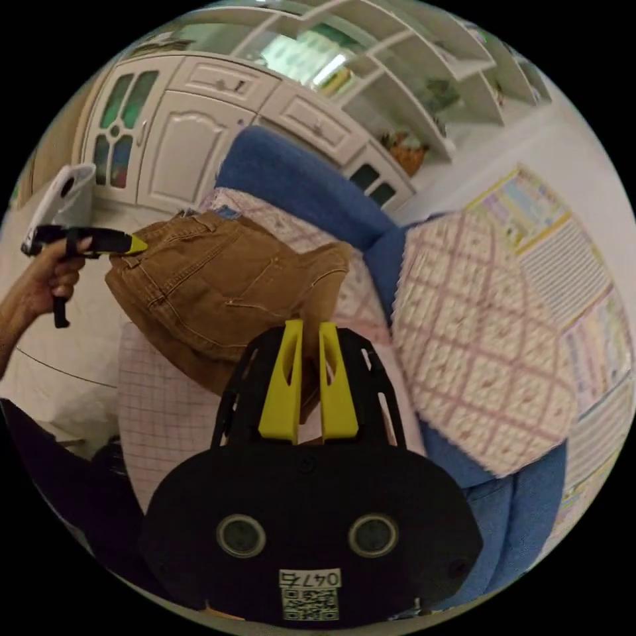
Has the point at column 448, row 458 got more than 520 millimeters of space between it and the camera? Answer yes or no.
yes
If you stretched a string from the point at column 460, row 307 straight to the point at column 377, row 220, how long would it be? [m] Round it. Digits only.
0.87
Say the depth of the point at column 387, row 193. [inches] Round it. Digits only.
63
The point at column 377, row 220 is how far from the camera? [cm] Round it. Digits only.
127
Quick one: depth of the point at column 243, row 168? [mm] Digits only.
785
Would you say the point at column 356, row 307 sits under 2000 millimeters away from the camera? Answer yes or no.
yes
